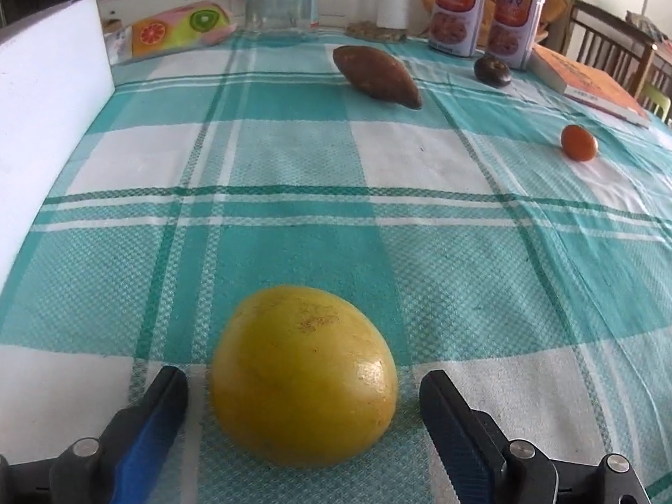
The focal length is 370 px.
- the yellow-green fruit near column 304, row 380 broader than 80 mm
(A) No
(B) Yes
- (A) No
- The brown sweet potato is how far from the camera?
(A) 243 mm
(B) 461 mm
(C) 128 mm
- (A) 243 mm
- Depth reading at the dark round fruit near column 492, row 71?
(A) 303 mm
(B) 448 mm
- (A) 303 mm
